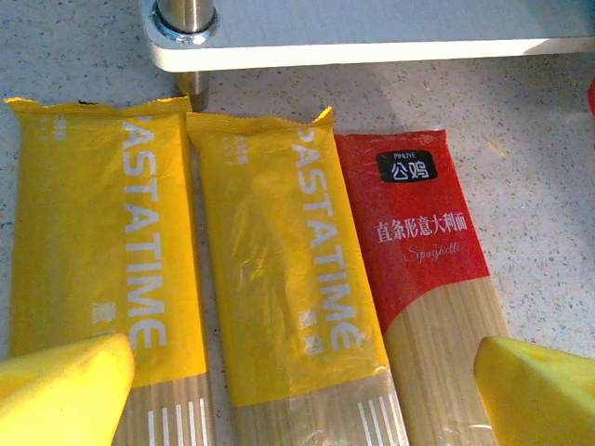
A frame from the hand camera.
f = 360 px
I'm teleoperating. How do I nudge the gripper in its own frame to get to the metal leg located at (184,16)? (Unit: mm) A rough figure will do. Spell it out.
fifty-four millimetres to the left; eighty-two millimetres up; one hundred sixteen millimetres forward

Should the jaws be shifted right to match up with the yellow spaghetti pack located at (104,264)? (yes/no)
no

